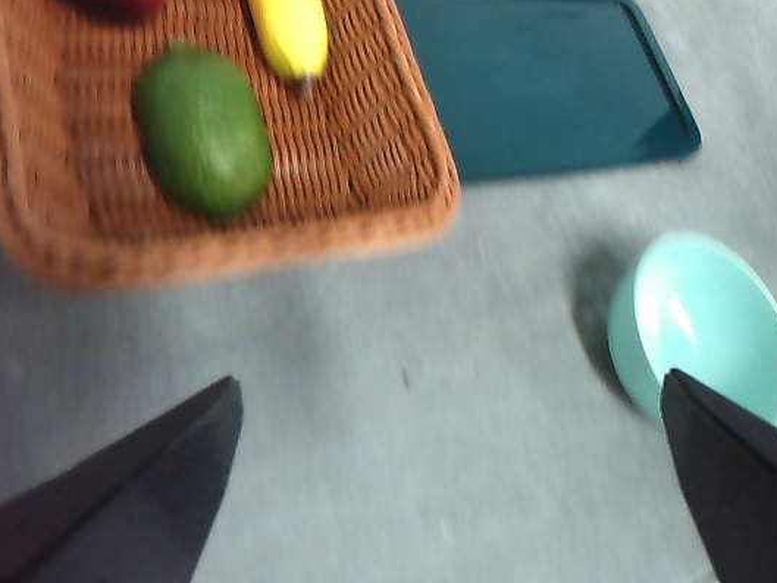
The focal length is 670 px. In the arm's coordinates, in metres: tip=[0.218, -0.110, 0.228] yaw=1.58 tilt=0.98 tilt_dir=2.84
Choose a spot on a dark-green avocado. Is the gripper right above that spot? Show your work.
Dark-green avocado: pixel (201, 131)
Going straight down, the gripper lands at: (256, 538)
Offset right in the image ≈ -0.057 m
Offset up in the image ≈ 0.148 m
Image right, in the arm's axes = (cos(yaw), sin(yaw)) = (cos(1.58), sin(1.58)) = (-0.009, 1.000)
Image up, in the arm's axes = (-sin(yaw), cos(yaw)) = (-1.000, -0.009)
Move = offset right × image right + offset up × image up = -0.057 × (-0.009, 1.000) + 0.148 × (-1.000, -0.009) = (-0.147, -0.058) m
Goal = tip + move = (0.218, -0.110) + (-0.147, -0.058) = (0.071, -0.168) m
Length of the move = √((-0.147)² + (-0.058)²) = 0.158 m
Lined up (within 0.02 m)? 0.158 ≥ 0.02, so no
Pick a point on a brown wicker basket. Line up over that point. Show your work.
Brown wicker basket: pixel (370, 157)
Going straight down, the gripper lands at: (256, 538)
Offset right in the image ≈ 0.028 m
Offset up in the image ≈ 0.185 m
Image right, in the arm's axes = (cos(yaw), sin(yaw)) = (cos(1.58), sin(1.58)) = (-0.009, 1.000)
Image up, in the arm's axes = (-sin(yaw), cos(yaw)) = (-1.000, -0.009)
Move = offset right × image right + offset up × image up = 0.028 × (-0.009, 1.000) + 0.185 × (-1.000, -0.009) = (-0.185, 0.026) m
Goal = tip + move = (0.218, -0.110) + (-0.185, 0.026) = (0.033, -0.084) m
Length of the move = √((-0.185)² + 0.026²) = 0.187 m
Lined up before the move (within 0.02 m)? 0.187 ≥ 0.02, so no
